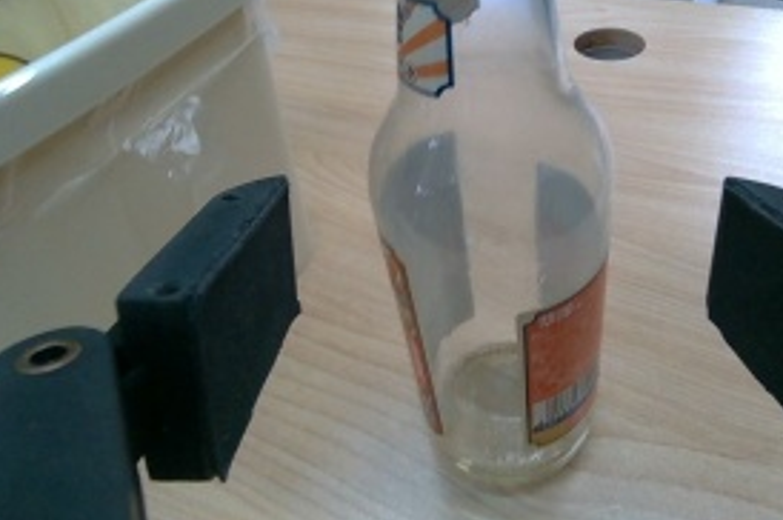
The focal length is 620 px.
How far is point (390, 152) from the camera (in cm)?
14.4
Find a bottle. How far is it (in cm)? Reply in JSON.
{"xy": [487, 158], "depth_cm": 13.2}
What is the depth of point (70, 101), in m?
0.172
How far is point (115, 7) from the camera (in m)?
0.284
